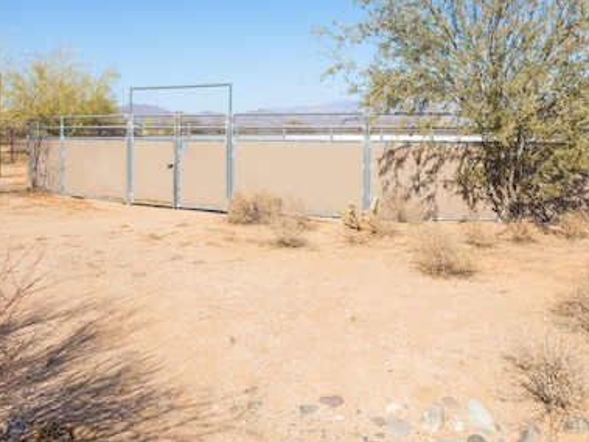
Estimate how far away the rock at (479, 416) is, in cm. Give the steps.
Edge pixels: (470, 399), (486, 433)
Real span: about 26.7 cm
Span in the image = sqrt((486 - 470)^2 + (433 - 399)^2) = 38 px
Focal length: about 540 px
Depth = focal length * real span / span in the image = 540 * 26.7 / 38 = 379.4 cm
